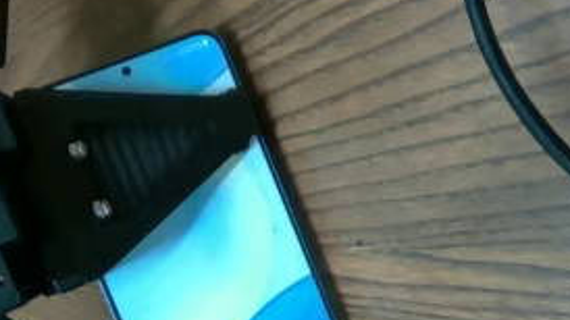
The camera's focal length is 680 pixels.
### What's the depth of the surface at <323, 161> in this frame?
24.9 cm

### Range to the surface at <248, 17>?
25.5 cm

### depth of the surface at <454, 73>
20.5 cm

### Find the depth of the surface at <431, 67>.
20.9 cm

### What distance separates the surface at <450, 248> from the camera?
22.2 cm

